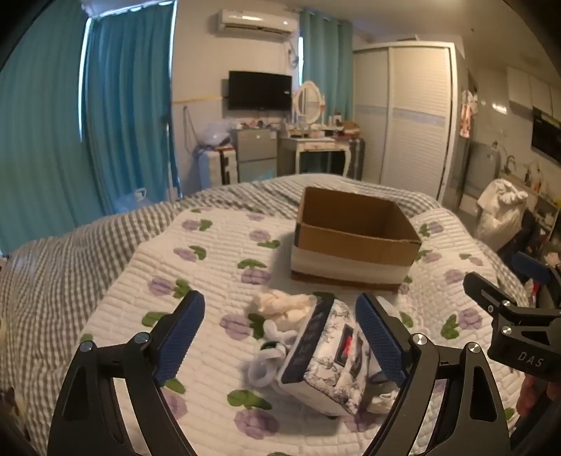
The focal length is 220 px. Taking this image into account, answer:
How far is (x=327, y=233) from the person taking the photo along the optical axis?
1.010 ft

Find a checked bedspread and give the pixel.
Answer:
(53, 266)

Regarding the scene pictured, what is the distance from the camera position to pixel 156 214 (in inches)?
17.79

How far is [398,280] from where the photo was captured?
33.5cm

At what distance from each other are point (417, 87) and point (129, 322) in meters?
2.688

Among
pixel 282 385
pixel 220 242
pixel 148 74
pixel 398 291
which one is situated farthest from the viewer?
pixel 148 74

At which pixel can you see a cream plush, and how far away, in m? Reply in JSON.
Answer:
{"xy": [280, 305], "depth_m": 0.267}

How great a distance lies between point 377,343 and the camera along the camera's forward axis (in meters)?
0.079

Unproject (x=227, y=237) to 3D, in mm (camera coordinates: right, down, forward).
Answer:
(-105, 4, 441)

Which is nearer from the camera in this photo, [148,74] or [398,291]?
[398,291]

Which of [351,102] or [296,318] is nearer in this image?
[296,318]

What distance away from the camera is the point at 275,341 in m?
0.214

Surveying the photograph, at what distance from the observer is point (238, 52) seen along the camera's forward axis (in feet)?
5.126

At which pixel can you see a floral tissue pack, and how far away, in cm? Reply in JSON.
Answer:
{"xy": [326, 358], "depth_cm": 16.4}

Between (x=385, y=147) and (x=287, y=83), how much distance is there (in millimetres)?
1351

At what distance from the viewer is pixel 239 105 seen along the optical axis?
1.821 m

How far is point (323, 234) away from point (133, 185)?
6.914 feet

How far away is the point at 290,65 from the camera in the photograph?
6.075ft

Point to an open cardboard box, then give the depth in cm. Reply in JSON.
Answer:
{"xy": [355, 242], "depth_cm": 30.7}

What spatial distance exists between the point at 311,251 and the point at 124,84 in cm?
222.3

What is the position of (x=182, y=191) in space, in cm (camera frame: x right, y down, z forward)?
(-96.8, -44.6, 200.7)
